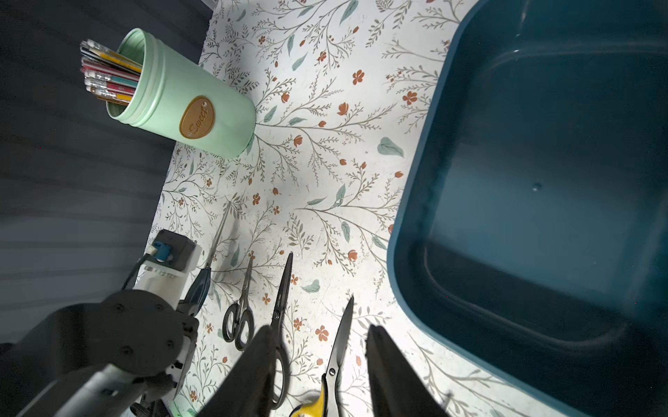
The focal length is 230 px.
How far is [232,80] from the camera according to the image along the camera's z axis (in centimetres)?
42.0

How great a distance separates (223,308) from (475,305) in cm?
33.8

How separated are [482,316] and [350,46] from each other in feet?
1.009

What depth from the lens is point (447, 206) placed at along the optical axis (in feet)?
0.715

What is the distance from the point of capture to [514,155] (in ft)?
0.644

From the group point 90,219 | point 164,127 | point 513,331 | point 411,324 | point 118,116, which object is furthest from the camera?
point 90,219

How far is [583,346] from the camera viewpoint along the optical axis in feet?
0.532

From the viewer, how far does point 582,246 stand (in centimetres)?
16.9

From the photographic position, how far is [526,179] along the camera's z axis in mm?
190

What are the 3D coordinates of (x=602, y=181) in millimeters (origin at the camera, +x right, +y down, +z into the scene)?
(200, -16, 168)

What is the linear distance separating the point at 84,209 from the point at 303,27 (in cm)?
51.0

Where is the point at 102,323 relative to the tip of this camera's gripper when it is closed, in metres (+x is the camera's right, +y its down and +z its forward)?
(-0.139, 0.019, 0.051)

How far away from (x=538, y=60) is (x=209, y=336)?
511 mm

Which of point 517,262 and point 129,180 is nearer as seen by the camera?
point 517,262

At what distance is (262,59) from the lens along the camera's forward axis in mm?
382

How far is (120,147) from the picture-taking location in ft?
1.499

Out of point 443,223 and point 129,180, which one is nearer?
point 443,223

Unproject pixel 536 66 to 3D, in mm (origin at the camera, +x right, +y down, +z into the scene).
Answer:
(177, -108, 195)

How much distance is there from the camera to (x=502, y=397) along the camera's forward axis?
0.186 metres

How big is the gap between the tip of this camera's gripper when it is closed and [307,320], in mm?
208

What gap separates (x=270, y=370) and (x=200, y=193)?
40.8cm

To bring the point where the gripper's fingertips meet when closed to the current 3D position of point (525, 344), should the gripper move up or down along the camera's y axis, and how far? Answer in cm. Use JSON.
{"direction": "down", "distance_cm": 4.7}

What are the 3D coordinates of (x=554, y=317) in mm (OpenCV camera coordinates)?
(170, 78, 173)

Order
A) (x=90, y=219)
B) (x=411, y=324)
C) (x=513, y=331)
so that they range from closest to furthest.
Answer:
(x=513, y=331) → (x=411, y=324) → (x=90, y=219)

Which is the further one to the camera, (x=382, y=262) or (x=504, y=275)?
(x=382, y=262)

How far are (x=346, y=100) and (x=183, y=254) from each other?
0.246m

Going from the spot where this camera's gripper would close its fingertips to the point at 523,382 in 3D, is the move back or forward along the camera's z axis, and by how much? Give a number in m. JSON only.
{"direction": "forward", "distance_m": 0.031}
